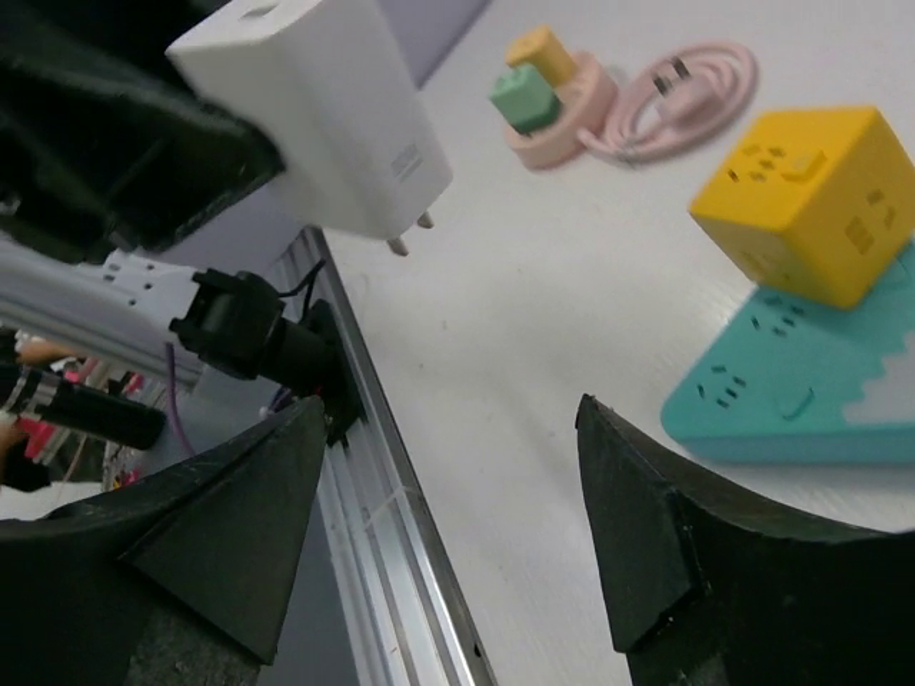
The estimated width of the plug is 4.5 cm.
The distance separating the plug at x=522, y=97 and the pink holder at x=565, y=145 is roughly 5.1 cm.
